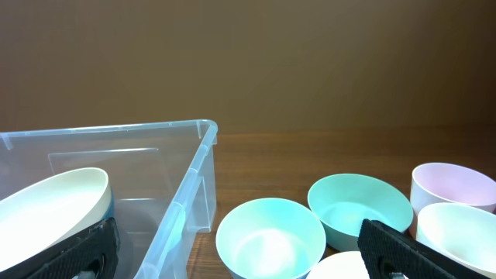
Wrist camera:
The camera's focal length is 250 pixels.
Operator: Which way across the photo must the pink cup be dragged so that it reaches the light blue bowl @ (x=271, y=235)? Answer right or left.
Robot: left
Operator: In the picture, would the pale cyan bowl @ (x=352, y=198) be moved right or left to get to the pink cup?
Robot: right
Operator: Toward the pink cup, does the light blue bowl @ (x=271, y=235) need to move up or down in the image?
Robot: up
